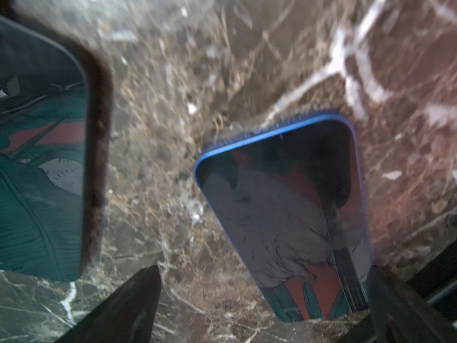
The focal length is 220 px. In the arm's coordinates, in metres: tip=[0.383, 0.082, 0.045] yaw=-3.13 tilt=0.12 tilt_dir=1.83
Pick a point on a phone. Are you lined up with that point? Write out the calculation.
Phone: at (279, 180)
Going straight down, the gripper lands at: (260, 223)
Gap right in the picture ≈ 0.009 m
Gap up in the picture ≈ 0.028 m
Picture right, in the arm's axes = (cos(yaw), sin(yaw)) = (cos(-3.13), sin(-3.13)) = (-1.000, -0.012)
Picture up, in the arm's axes = (-sin(yaw), cos(yaw)) = (0.012, -1.000)
Move = gap right · picture right + gap up · picture up = 0.009 · (-1.000, -0.012) + 0.028 · (0.012, -1.000) = (-0.009, -0.028) m
New position = tip + move = (0.383, 0.082) + (-0.009, -0.028) = (0.374, 0.054) m
Length of the move = √((-0.009)² + (-0.028)²) = 0.029 m
Lined up (within 0.02 m)? 0.029 ≥ 0.02, so no
